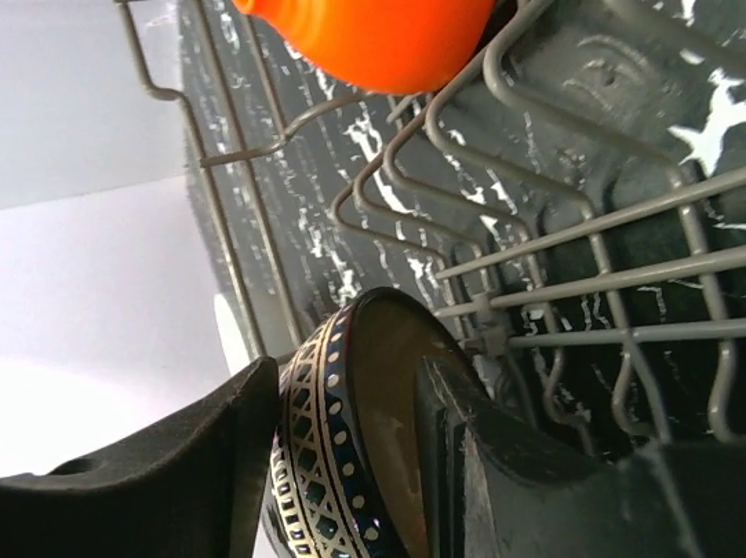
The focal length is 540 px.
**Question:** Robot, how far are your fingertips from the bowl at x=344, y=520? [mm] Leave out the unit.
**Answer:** 45

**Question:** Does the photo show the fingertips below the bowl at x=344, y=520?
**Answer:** no

